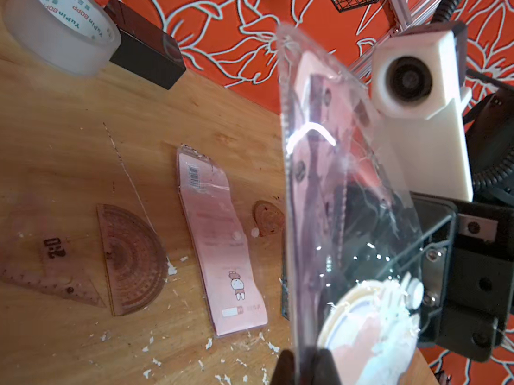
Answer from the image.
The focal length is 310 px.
From the wrist camera's view, on which side of the gripper, left or right, could another object sit without sharing the tape roll's side? Answer: right
If the gripper is at the image centre, which way, right or left, must it move in the image to reach the tape roll? Answer: left
